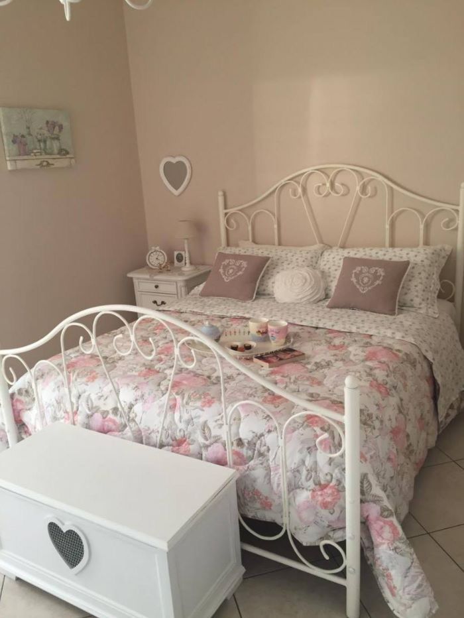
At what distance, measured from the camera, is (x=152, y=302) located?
3.96m

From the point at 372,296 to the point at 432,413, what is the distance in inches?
25.6

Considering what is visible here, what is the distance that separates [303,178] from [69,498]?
2473mm

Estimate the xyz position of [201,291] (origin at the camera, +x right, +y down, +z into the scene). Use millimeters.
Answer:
(-186, -106, 3381)

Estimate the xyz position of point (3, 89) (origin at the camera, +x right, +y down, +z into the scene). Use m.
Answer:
(-1.30, -1.25, 3.19)

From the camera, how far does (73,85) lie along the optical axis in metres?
3.62

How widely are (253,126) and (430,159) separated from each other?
3.78ft

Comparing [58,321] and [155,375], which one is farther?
[58,321]

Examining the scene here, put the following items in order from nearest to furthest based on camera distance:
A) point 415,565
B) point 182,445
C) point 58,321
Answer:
point 415,565 → point 182,445 → point 58,321

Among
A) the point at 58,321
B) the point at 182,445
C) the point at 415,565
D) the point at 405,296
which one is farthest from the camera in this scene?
the point at 58,321

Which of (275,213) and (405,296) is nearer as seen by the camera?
(405,296)

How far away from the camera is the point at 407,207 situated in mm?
3234

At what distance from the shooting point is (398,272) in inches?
113

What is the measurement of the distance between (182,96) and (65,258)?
1373mm

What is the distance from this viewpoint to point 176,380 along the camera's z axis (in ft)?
7.05

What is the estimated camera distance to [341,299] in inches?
115

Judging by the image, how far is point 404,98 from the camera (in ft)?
10.2

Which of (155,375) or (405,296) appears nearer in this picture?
(155,375)

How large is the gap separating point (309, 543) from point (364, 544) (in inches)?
6.7

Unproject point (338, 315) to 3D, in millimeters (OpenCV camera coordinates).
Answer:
(531, 31, 2793)

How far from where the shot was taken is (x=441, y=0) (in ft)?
9.53

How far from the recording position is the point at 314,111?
11.1ft

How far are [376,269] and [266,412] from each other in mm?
1404
